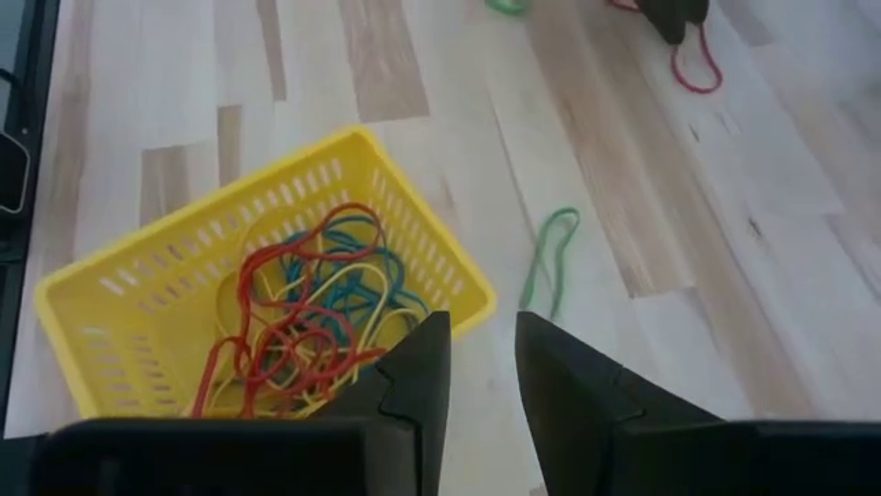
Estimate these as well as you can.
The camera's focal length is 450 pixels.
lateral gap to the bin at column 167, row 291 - Left 14 centimetres
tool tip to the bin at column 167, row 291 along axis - 10 centimetres
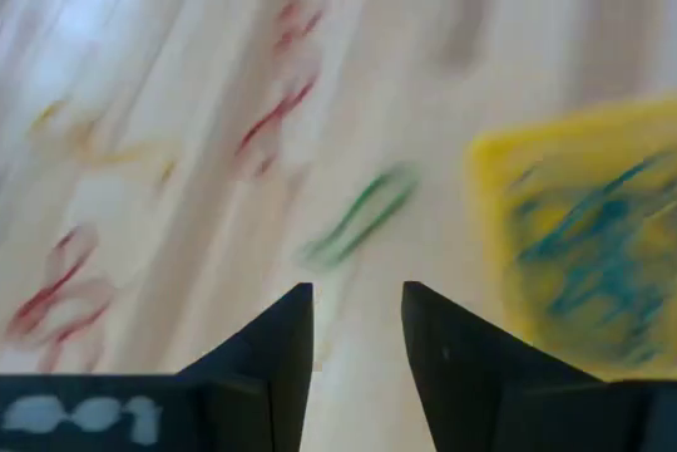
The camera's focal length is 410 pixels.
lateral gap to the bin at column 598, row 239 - Right 12 centimetres
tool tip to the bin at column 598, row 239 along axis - 9 centimetres
